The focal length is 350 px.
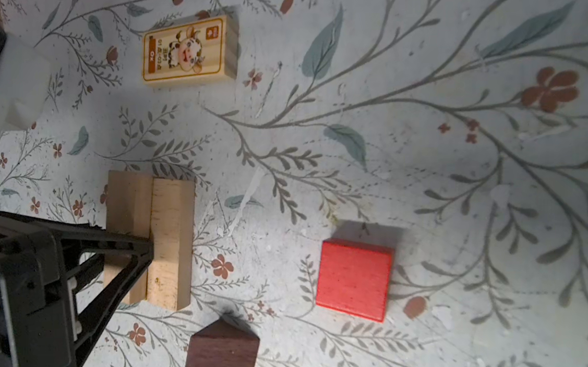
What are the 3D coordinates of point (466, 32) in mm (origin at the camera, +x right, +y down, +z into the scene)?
(67, -57, 168)

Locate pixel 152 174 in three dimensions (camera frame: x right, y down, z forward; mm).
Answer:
(-87, -5, 202)

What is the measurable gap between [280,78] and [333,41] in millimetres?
30

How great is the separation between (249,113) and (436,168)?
0.316ft

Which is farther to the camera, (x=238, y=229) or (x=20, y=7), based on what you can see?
(x=20, y=7)

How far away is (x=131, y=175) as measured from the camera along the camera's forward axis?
0.635ft

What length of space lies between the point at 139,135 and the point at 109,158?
0.033 m

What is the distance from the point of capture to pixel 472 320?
16.3 centimetres

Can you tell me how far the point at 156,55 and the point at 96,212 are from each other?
11.8 centimetres

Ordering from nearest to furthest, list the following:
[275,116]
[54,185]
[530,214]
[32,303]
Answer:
1. [32,303]
2. [530,214]
3. [275,116]
4. [54,185]

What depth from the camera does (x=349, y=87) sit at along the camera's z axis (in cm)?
18.3

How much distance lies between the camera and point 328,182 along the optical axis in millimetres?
184

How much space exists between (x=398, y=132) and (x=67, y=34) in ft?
0.814

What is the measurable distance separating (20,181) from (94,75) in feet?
0.410

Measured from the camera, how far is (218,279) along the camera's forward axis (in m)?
0.205

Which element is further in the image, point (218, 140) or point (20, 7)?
point (20, 7)

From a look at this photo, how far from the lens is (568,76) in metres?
0.157

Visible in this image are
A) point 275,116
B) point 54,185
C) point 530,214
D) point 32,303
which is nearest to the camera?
point 32,303

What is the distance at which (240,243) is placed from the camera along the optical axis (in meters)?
0.200

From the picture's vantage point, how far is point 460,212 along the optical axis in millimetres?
166

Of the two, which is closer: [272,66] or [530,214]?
[530,214]

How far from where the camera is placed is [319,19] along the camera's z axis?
18.8cm

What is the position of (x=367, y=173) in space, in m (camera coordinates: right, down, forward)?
(0.033, -0.003, 0.179)
